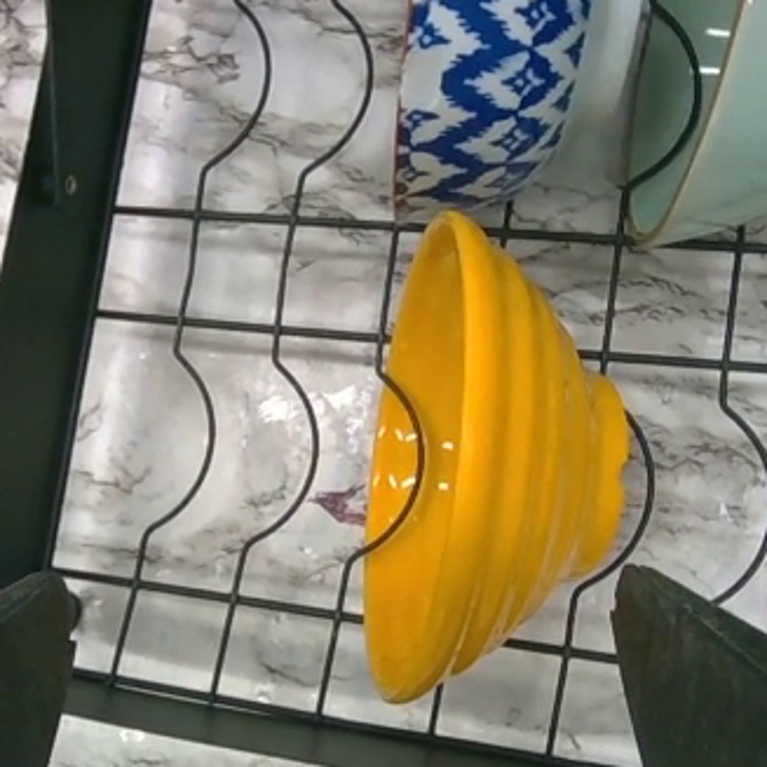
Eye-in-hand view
### To align with the stationary gripper, must the yellow bowl at (489, 456) move right? Answer yes or no.
no

### On the screen, to get to the yellow bowl at (489, 456), which vertical direction does the blue-patterned bowl at (498, 10) need to take?
down

### if the gripper shifts left, is it moving away from the blue-patterned bowl at (498, 10)? Answer yes or no.
yes

